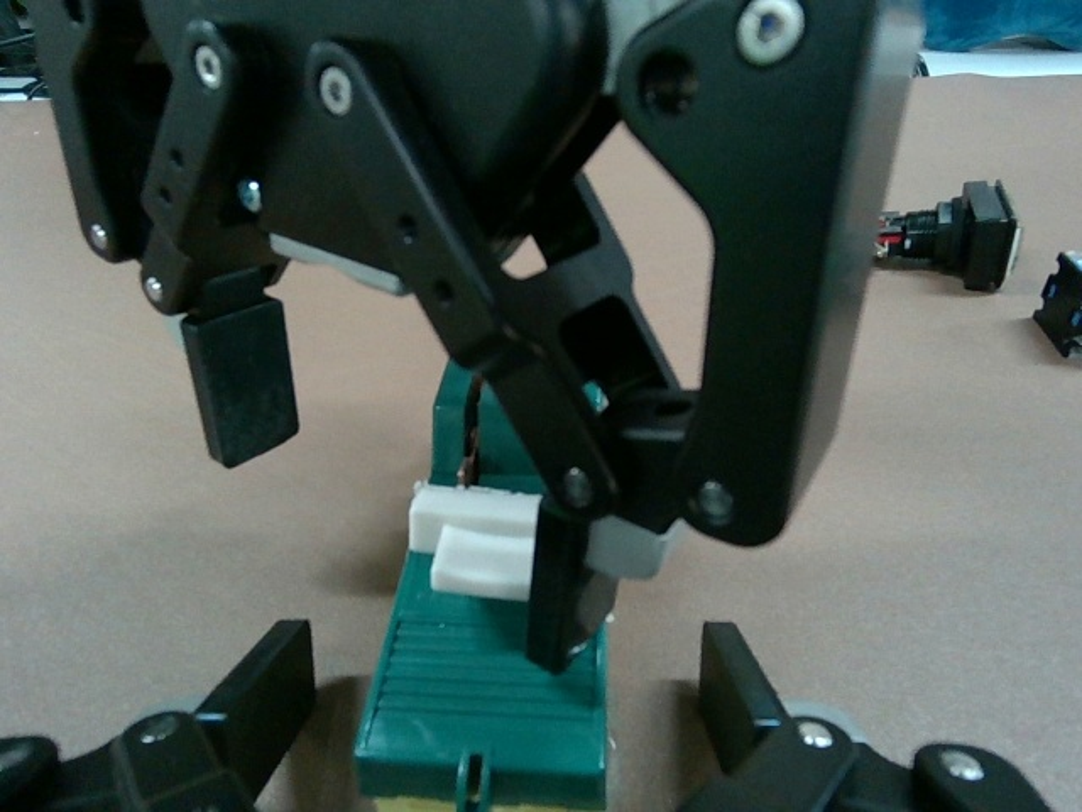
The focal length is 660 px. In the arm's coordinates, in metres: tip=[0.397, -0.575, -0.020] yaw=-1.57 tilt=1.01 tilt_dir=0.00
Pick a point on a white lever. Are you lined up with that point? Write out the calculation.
White lever: at (482, 542)
Spot straight below the gripper: (505, 661)
Offset right in the image ≈ -0.001 m
Offset up in the image ≈ -0.010 m, ignoring height (the point only appears above the landing spot because of the viewpoint)
Image right, in the arm's axes = (cos(yaw), sin(yaw)) = (cos(-1.57), sin(-1.57)) = (0.001, -1.000)
Image up, in the arm's axes = (-sin(yaw), cos(yaw)) = (1.000, 0.001)
Move = offset right · image right + offset up · image up = -0.001 · (0.001, -1.000) + (-0.010) · (1.000, 0.001) = (-0.010, 0.001) m
Target = tip + move = (0.397, -0.575) + (-0.010, 0.001) = (0.387, -0.574) m
Distance to move = √((-0.010)² + 0.001²) = 0.010 m
Lined up (within 0.02 m)? 0.010 < 0.02, so yes
